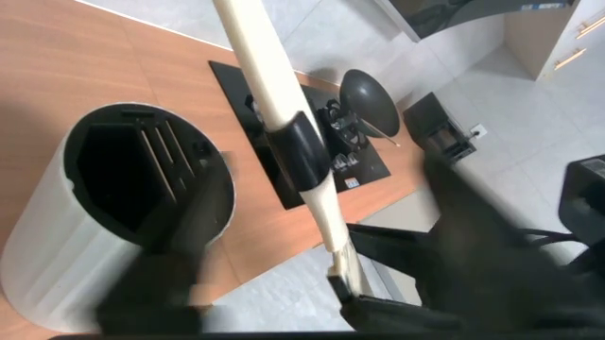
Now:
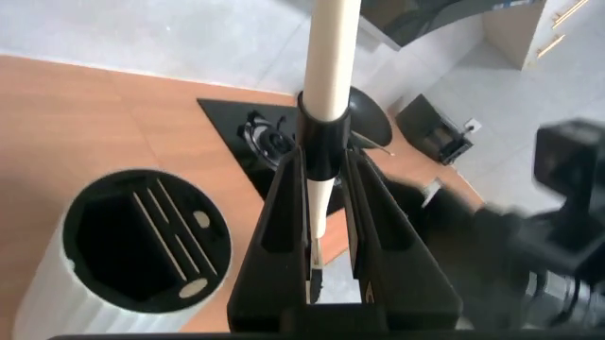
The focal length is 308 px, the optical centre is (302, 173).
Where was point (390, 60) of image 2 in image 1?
[407, 52]
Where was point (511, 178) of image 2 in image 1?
[510, 187]
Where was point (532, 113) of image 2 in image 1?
[540, 127]
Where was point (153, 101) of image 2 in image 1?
[164, 55]
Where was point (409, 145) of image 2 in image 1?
[413, 142]
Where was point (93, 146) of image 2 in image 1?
[98, 90]
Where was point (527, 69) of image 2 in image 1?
[541, 81]
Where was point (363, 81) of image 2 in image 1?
[377, 70]
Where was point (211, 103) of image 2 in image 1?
[224, 68]
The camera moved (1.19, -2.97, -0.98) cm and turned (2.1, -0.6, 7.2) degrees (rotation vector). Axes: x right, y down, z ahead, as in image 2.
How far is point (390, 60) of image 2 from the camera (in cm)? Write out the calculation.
Same point in image 1: (407, 52)
Lens distortion: small
With the camera's turn undone = (407, 52) rotated by (-2.1, 0.6, -7.2) degrees = (394, 52)
Shift in y = 52 - 60 = -8 px, too small to triangulate
Depth by eye ≈ 128.7 cm
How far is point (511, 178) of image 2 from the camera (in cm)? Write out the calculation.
Same point in image 1: (510, 187)
Lens distortion: small
With the camera's turn undone = (510, 187) rotated by (-2.1, 0.6, -7.2) degrees = (516, 172)
Shift in y = 172 - 178 = -6 px, too small to triangulate
Depth by eye ≈ 165.1 cm
